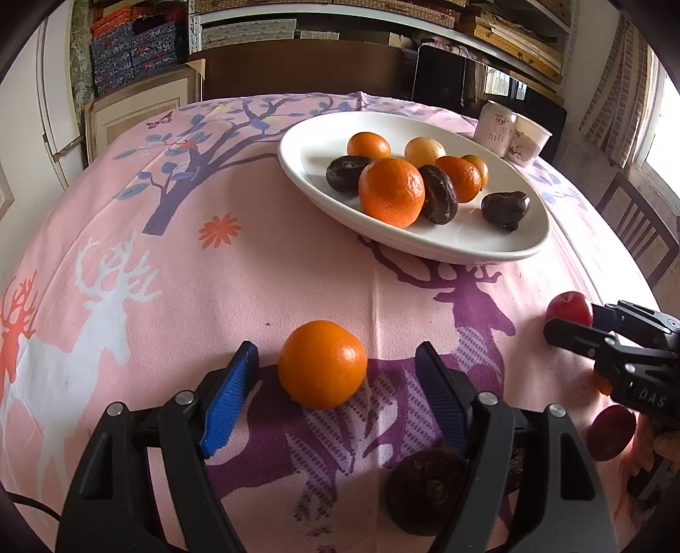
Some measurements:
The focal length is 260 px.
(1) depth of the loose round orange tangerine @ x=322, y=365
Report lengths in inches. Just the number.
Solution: 3.6
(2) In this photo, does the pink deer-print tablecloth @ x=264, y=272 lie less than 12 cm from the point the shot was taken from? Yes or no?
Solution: No
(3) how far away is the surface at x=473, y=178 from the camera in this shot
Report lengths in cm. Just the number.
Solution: 17.9
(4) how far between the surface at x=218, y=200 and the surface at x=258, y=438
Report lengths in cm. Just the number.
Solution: 17.6
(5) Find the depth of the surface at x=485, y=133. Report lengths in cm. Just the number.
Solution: 32.4
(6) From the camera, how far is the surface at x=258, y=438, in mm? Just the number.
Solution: 95
